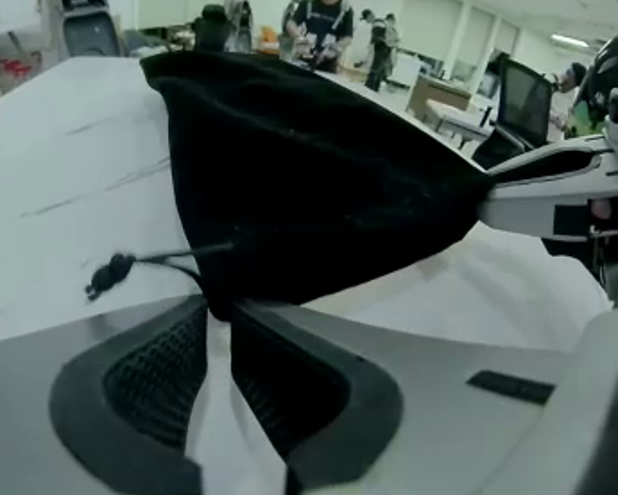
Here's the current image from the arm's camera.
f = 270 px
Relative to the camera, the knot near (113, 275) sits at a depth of one hundred twenty-three millimetres.
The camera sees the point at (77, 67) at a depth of two hundred eighty-eight millimetres.
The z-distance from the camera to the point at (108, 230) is one hundred thirty-nine millimetres.
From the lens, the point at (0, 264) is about ninety-three millimetres away.
